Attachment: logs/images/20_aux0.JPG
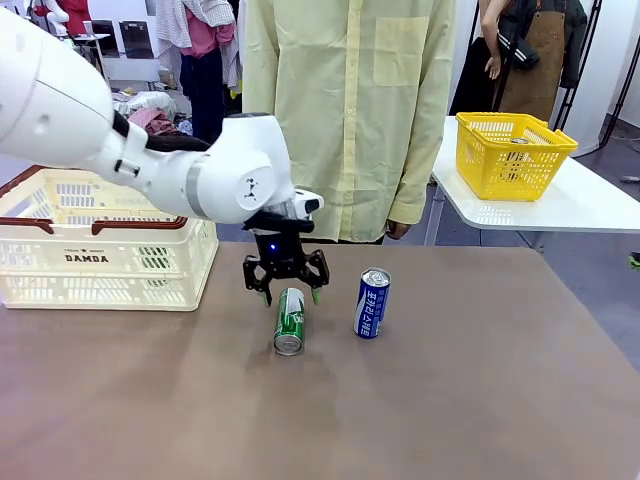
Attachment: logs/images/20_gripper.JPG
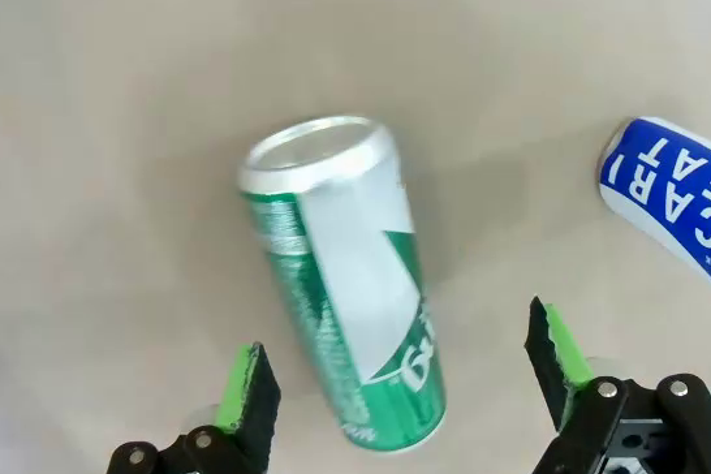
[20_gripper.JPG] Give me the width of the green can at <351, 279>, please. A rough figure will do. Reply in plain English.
The real-world width of the green can at <351, 279> is close to 2 in.
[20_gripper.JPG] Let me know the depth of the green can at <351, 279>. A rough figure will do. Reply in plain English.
Along the camera's viewing axis, the green can at <351, 279> is 6 in out.
